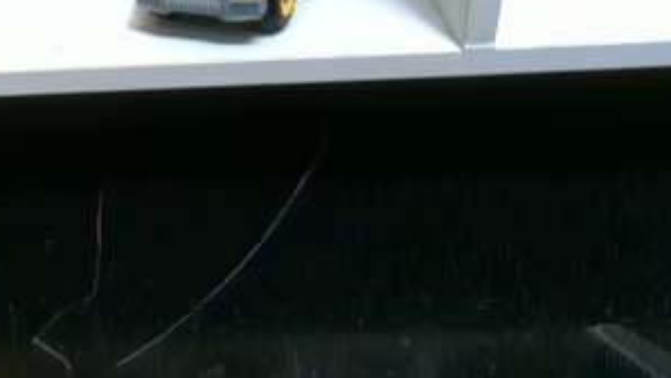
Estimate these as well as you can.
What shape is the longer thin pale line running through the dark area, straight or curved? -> It is a gentle curve that sweeps from the upper right down to the lower left.
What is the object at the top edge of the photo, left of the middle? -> It looks like the lower part of a grey toy vehicle with a black wheel.
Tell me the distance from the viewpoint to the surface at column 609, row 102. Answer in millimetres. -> 466 mm.
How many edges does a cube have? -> A cube has twelve edges.
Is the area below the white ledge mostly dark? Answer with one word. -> Yes
